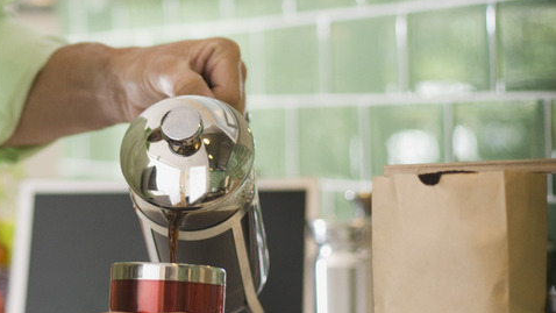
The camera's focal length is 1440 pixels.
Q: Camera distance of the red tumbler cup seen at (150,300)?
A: 999mm
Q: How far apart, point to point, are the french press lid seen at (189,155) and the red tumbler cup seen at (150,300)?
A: 127mm
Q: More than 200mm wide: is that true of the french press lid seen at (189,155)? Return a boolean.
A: false
